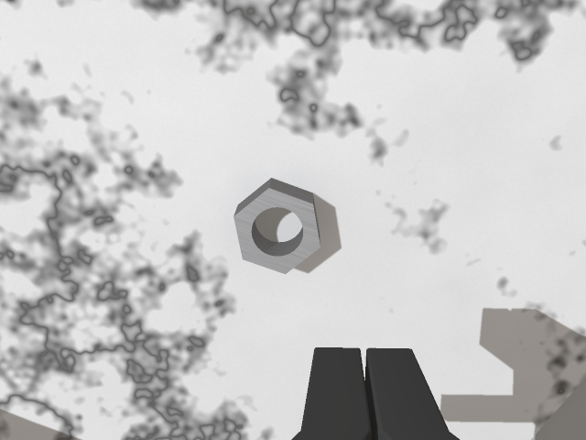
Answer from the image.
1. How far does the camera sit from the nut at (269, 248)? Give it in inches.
8.6 in
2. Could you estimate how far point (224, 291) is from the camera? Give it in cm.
23.2 cm
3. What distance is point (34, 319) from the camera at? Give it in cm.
23.7 cm
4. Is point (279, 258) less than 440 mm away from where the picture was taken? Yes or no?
yes
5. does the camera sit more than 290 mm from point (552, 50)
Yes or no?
no
